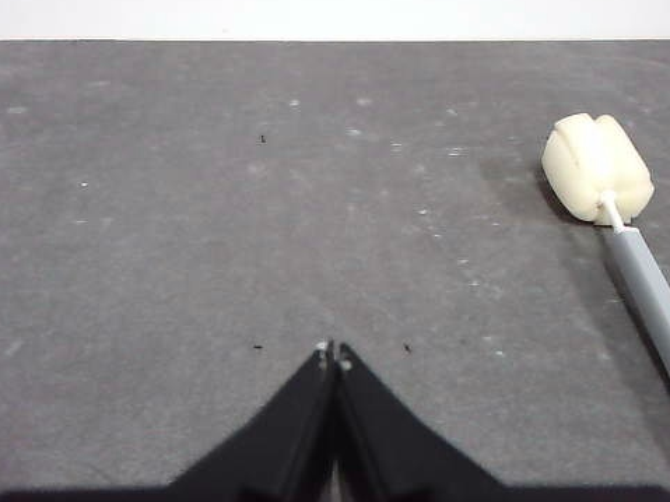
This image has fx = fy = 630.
Query: How far does the surface at <543, 120> lie from the point of view of this shot, in inches? No need to be exact. Digits only.
Result: 21
Query: How far does the surface at <575, 381> lie from the point of view of this shot, in inches? No need to be exact. Digits only.
Result: 11
Query: How far does the surface at <24, 181> lie from the point of view of this shot, in inches? No need to be exact. Digits only.
Result: 17
Query: How far does the surface at <445, 227> lie from the point of view of this shot, in inches? No need to be exact. Digits only.
Result: 16
Query: How far does the surface at <119, 292> lie from the point of view of this shot, in inches? No need to be exact. Digits only.
Result: 13
